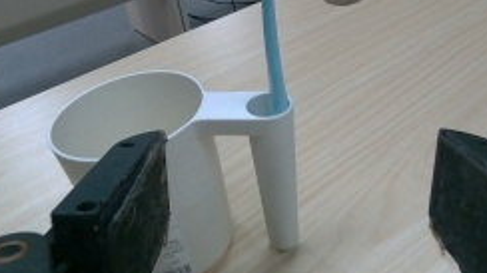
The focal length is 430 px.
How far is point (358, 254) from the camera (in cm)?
23.6
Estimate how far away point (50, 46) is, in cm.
214.0
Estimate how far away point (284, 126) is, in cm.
18.7
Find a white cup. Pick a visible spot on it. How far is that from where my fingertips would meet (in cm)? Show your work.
Where the fingertips would meet: pixel (306, 152), depth: about 11.2 cm
White cup: pixel (144, 102), depth: about 23.8 cm
Ahead = object depth - fingertip depth = 23.8 - 11.2 = 12.6 cm
Right of the fingertips: about -7.7 cm
Down from the fingertips: about -2.0 cm
Distance = sqrt(ahead^2 + right^2 + down^2) = sqrt(12.6^2 + (-7.7)^2 + (-2.0)^2) = 14.9 cm
